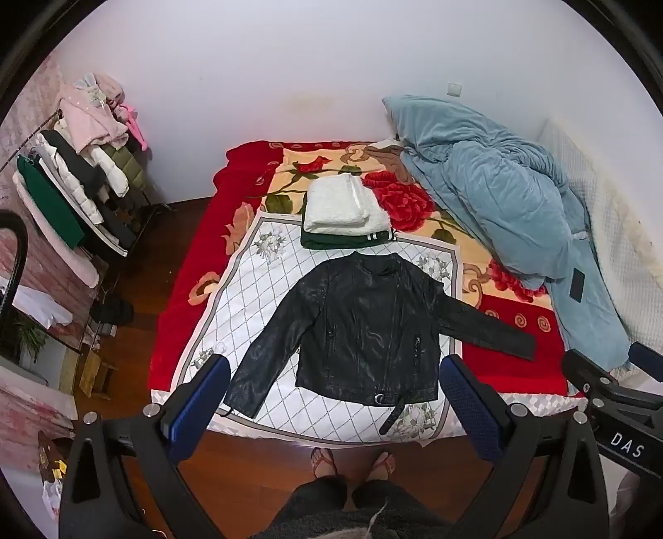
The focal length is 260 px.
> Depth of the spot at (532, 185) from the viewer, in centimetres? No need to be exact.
~76 cm.
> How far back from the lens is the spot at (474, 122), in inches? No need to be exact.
~37 in.
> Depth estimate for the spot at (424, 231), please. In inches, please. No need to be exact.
~40 in.
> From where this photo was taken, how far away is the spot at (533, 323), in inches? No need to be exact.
~30 in.
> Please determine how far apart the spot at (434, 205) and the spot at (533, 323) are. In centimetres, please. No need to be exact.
~70 cm.
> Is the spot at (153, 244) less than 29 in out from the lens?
No.
